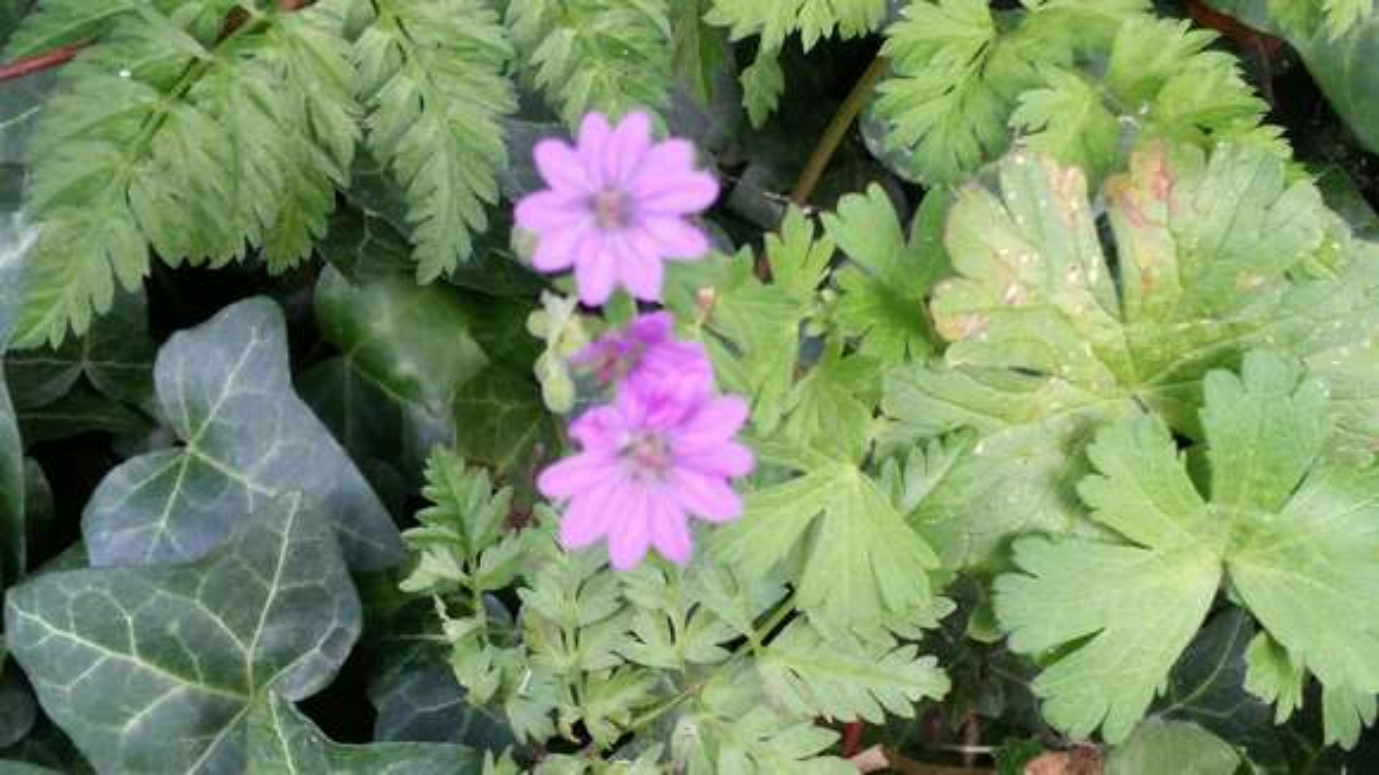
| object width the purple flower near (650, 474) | 0.02 m |
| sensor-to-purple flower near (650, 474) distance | 0.24 m |
